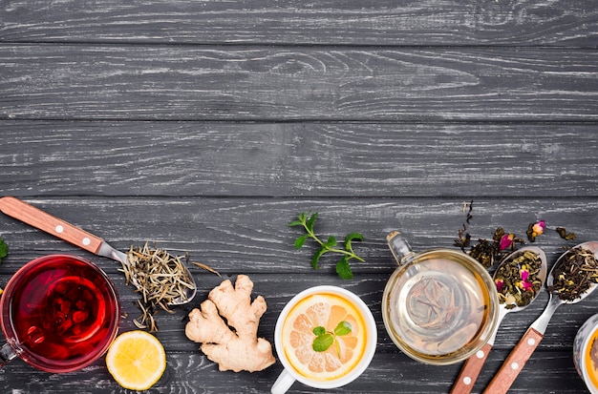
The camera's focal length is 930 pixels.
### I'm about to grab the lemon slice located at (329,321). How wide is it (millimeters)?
77 mm

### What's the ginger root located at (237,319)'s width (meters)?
0.084 m

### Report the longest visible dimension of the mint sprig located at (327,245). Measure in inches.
3.1 in

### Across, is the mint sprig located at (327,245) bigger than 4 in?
Nope

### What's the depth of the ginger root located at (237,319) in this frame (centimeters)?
88.3 cm

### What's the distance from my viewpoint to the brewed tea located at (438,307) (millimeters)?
882 mm

